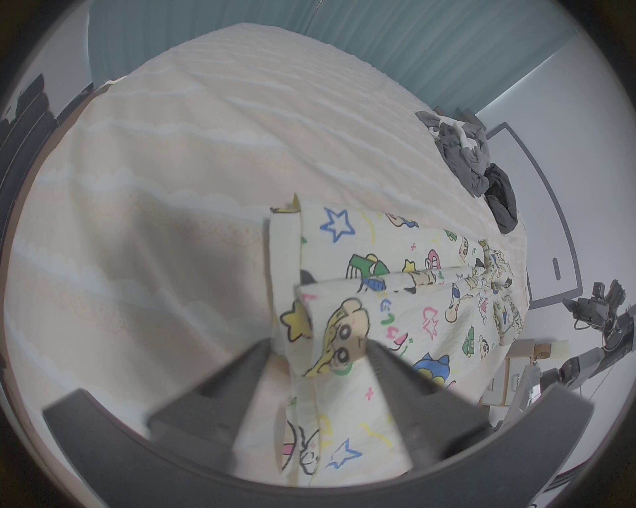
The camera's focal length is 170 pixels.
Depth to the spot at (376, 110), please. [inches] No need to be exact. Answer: Approximately 12 in.
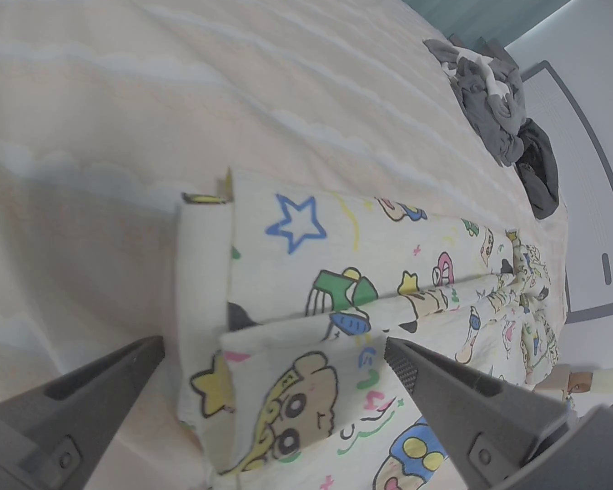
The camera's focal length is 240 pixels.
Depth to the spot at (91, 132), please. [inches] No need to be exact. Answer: Approximately 3 in.
